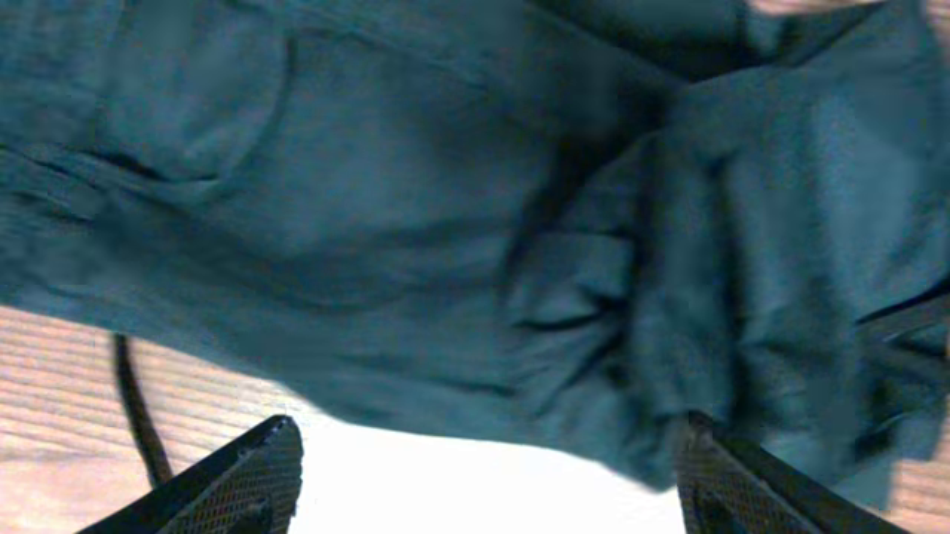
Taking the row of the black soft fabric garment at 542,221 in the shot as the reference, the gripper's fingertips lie below it.
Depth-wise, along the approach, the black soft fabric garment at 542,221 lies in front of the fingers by 15.4 centimeters.
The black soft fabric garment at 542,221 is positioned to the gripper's right.
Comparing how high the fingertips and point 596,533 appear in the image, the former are higher.
